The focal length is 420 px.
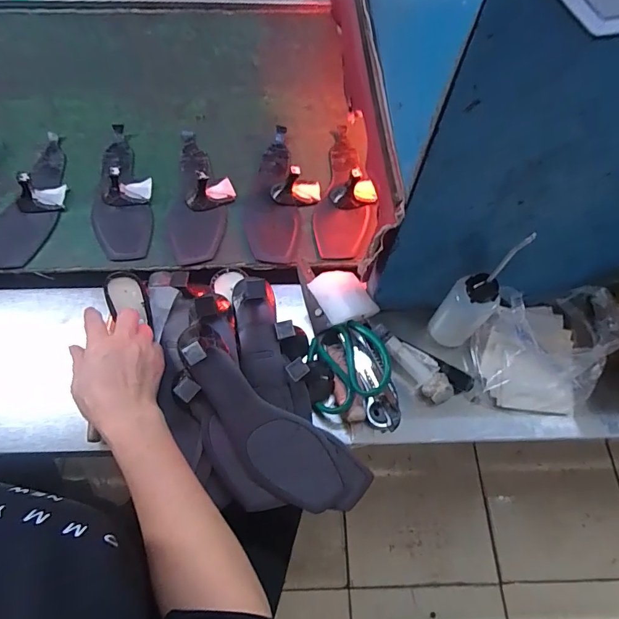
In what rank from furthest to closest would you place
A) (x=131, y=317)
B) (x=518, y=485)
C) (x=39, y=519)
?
(x=518, y=485) > (x=131, y=317) > (x=39, y=519)

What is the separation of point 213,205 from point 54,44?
1.641 ft

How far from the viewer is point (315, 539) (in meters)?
1.077

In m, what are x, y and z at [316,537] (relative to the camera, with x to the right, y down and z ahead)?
(0.020, 0.613, 1.078)

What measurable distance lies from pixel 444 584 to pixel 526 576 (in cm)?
22.3

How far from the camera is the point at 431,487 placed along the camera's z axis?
3.813 ft

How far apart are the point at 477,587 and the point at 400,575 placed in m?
0.201

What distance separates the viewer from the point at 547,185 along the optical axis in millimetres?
333

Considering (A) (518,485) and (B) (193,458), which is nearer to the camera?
(B) (193,458)

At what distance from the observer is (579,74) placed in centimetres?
25.1

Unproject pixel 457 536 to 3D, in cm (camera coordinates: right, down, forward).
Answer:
(40.1, 61.7, 110.2)

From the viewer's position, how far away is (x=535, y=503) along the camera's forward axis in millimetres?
1165

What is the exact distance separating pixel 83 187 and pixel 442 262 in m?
0.508

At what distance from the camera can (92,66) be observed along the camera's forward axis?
74.0 centimetres

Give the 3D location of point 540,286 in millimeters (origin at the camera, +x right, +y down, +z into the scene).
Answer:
(255, -24, 468)

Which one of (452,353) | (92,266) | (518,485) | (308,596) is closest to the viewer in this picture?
(452,353)

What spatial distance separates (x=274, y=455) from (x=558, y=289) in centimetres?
35.9

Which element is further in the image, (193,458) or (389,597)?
(389,597)

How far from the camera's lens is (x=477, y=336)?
0.484 metres

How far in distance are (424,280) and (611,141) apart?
195mm

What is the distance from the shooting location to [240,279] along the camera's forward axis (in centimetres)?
46.6

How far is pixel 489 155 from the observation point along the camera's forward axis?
30.2 cm

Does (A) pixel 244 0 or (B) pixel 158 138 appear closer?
(B) pixel 158 138
